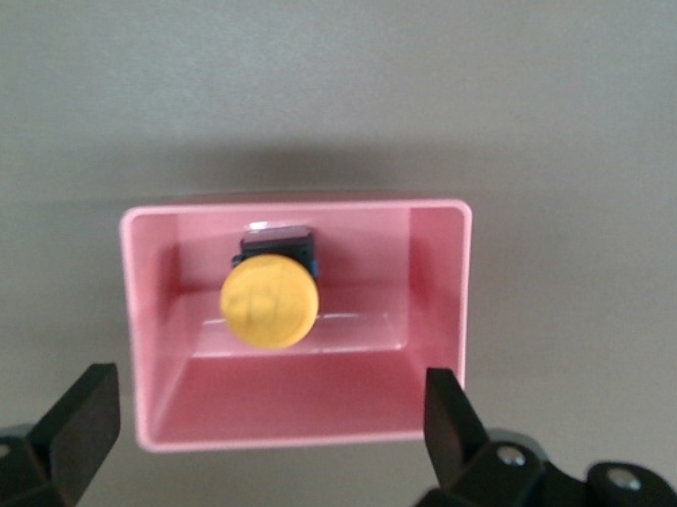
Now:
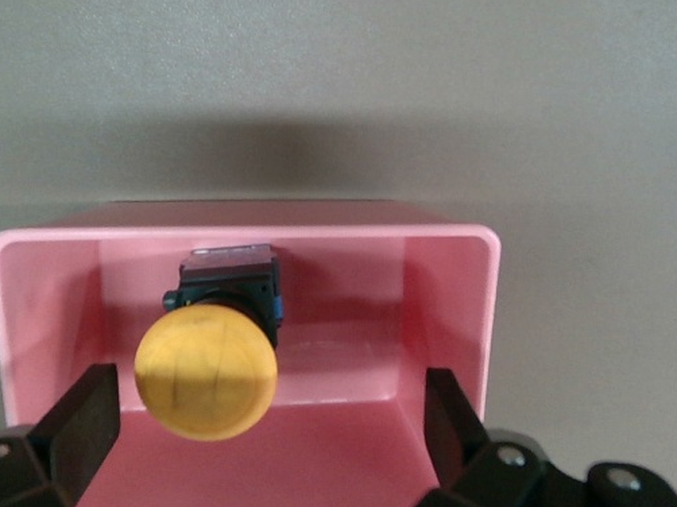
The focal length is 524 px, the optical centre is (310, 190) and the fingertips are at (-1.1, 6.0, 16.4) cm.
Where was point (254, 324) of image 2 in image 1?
[301, 268]
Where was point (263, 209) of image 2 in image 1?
[302, 196]
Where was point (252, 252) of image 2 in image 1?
[293, 230]
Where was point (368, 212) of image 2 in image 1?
[378, 194]
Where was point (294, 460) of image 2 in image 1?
[329, 388]
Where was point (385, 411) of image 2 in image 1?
[397, 356]
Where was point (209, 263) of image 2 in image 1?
[262, 237]
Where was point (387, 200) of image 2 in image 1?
[395, 190]
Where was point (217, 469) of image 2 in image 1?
[270, 395]
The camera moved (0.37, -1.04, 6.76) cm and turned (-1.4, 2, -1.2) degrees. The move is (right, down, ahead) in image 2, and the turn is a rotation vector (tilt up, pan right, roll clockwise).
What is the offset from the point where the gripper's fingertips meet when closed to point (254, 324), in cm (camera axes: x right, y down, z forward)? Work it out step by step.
Match in image 1: (301, 268)
Lens distortion: small
Corrected for the turn = (301, 268) rotated by (1.4, -2, 1.2) degrees = (281, 255)
Parallax in y = 255 - 324 = -69 px
Pixels from centre = 255 - 190 = 65 px
Depth = (focal length · move down - pixels from centre · move ahead) / parallax = (524 · (-1.04) - 65 · 6.76) / (-69) = (-544.96 - 439.4) / (-69) = -984.36 / (-69) = 14.3 cm
Right of the camera = (x - centre x) · depth / focal length = (254 - 310) · 14.3 / 524 = -1.5 cm
Down from the camera = (y - centre y) · depth / focal length = (324 - 190) · 14.3 / 524 = 3.7 cm
From the fingertips = (right, down, depth) - fingertips = (-1.5, 3.7, 14.3) - (-1.1, 6.0, 16.4) = (-0.4, -2.3, -2.1) cm
Between the fingers? no
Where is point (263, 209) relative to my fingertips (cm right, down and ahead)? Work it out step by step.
Match in image 1: (302, 196)
Lens distortion: small
Corrected for the turn = (302, 196) rotated by (1.4, -2, 1.2) degrees = (284, 183)
Parallax in y = 183 - 209 = -26 px
Pixels from centre = 183 - 190 = -7 px
Depth = (focal length · move down - pixels from centre · move ahead) / parallax = (524 · (-1.04) - (-7) · 6.76) / (-26) = (-544.96 - (-47.32)) / (-26) = -497.64 / (-26) = 19.1 cm
Right of the camera = (x - centre x) · depth / focal length = (263 - 310) · 19.1 / 524 = -1.7 cm
Down from the camera = (y - centre y) · depth / focal length = (209 - 190) · 19.1 / 524 = 0.7 cm
From the fingertips = (right, down, depth) - fingertips = (-1.7, 0.7, 19.1) - (-1.1, 6.0, 16.4) = (-0.6, -5.3, 2.7) cm
Between the fingers? no
